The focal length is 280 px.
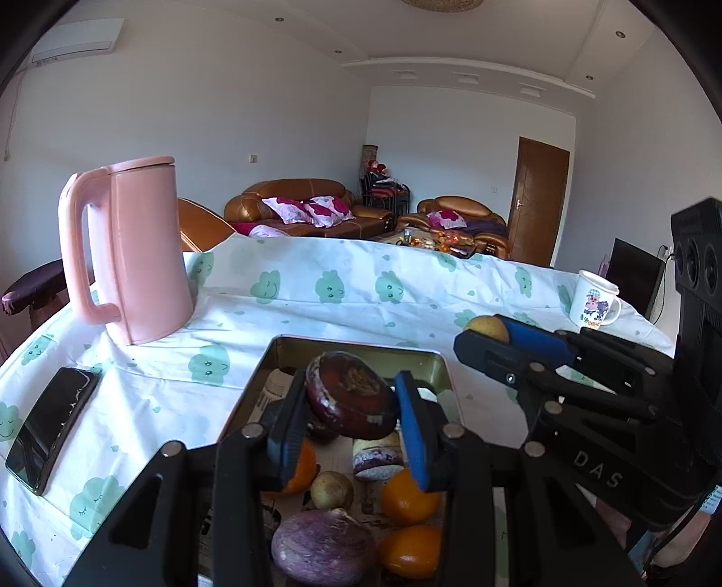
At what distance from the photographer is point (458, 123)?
11.316ft

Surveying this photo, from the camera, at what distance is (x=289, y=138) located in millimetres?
2796

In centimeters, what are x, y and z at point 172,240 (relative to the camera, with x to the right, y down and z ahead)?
(-22.1, -8.3, 27.7)

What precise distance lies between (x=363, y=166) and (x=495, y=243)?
2555 millimetres

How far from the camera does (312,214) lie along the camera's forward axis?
8.578ft

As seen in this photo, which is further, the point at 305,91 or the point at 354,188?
the point at 354,188

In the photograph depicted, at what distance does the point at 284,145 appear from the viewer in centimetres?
278.0

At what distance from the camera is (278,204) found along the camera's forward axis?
7.823 ft

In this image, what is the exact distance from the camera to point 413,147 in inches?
155.29

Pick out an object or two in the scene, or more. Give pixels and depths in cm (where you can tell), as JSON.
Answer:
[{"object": "metal tin box", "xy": [361, 350]}, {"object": "cloud-print tablecloth", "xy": [339, 289], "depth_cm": 42.0}, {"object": "dark maroon round fruit", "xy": [350, 398], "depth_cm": 9.8}, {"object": "purple fruit", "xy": [323, 547]}, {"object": "white cartoon mug", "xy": [591, 300]}, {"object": "pink kettle", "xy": [131, 251], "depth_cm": 22.6}]

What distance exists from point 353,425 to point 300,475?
0.077 meters

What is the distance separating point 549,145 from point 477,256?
14.446 ft

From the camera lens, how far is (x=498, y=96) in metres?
2.943

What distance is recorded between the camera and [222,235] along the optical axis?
110.7 centimetres

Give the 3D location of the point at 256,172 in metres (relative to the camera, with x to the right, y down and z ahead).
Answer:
(-1.044, -1.470, 2.591)

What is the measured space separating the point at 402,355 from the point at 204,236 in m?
1.123

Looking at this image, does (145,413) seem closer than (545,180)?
Yes

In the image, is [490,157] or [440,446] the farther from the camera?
[490,157]
